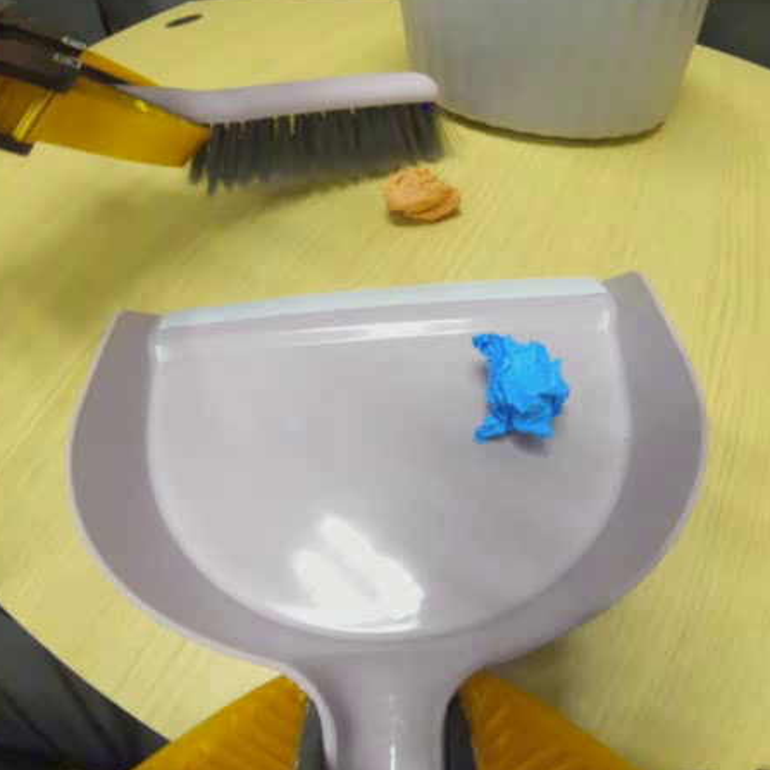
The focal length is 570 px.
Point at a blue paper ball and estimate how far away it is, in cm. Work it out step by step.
Pixel: (522, 386)
Edges: (484, 388), (569, 388)
Apparent size = 569 - 484 = 85 px
Actual size ~ 2.2 cm
Depth = focal length * actual size / apparent size = 570 * 2.2 / 85 = 14.8 cm
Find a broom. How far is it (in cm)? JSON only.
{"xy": [304, 124], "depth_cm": 19.8}
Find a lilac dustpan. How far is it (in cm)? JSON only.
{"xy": [355, 507], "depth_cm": 15.6}
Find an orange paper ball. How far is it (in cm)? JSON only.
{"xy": [421, 195], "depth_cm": 18.9}
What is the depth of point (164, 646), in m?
0.149
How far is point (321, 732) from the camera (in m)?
0.105
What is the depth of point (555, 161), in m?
0.217
